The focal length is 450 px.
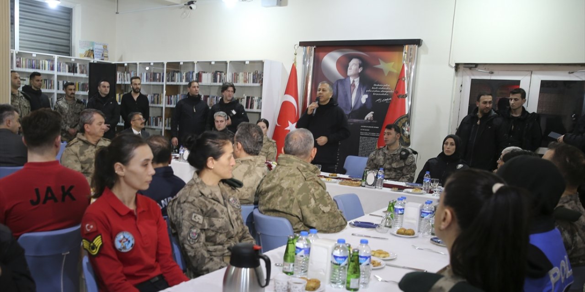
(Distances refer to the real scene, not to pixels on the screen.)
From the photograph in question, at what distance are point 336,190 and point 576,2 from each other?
14.3 feet

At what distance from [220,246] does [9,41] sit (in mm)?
4581

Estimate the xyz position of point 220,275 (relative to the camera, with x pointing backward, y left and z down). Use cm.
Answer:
(-206, 33, 59)

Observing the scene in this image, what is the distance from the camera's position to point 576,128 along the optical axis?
5.33 metres

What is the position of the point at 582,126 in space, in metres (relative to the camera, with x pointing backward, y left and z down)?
(-5.21, -3.34, -0.23)

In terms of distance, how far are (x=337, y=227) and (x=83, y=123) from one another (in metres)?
2.98

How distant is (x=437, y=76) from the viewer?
7.12 metres

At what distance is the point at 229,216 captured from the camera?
2.59 meters

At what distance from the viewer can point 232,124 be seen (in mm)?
7875

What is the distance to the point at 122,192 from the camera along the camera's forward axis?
88.4 inches

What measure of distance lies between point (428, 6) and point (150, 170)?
609 centimetres

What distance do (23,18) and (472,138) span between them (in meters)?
9.23

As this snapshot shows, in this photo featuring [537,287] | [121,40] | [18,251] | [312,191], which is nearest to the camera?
[18,251]

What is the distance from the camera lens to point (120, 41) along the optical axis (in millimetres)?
10758

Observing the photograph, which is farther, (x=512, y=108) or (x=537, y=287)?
(x=512, y=108)

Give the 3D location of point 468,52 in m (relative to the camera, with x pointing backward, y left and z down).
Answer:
(-6.88, -2.67, -1.42)

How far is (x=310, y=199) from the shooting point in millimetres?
2930

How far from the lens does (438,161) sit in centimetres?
545

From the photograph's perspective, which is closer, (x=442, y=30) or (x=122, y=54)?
(x=442, y=30)

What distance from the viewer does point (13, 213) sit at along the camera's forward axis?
2.49 meters

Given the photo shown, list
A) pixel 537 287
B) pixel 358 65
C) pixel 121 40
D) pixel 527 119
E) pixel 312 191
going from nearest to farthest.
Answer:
pixel 537 287, pixel 312 191, pixel 527 119, pixel 358 65, pixel 121 40

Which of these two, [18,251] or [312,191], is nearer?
[18,251]

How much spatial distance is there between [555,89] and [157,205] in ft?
20.2
